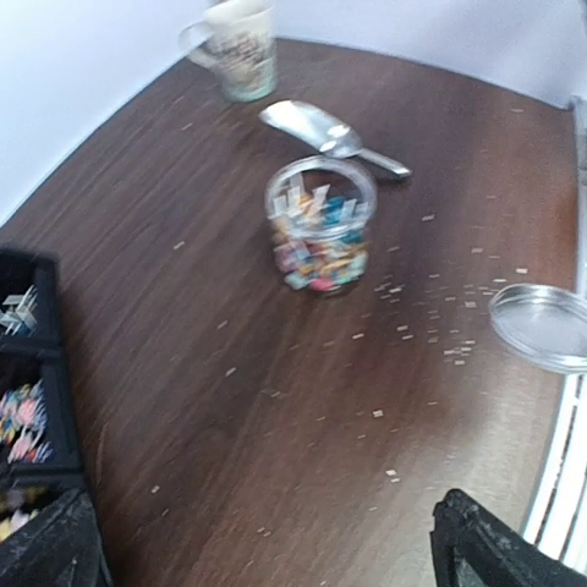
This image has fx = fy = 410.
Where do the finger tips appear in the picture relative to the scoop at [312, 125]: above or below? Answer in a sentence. The finger tips appear below the scoop at [312, 125] in the picture.
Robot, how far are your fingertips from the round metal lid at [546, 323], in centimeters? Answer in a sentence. Distance from the claw tips to the round metal lid at [546, 323] is estimated at 23.1 cm.
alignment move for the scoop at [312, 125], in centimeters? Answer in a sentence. The lateral and vertical move bringing the gripper in line with the scoop at [312, 125] is 5.3 cm to the right and 9.5 cm up.
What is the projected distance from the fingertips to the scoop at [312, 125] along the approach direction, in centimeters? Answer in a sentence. The remaining forward travel before the fingers are even with the scoop at [312, 125] is 42.7 cm.
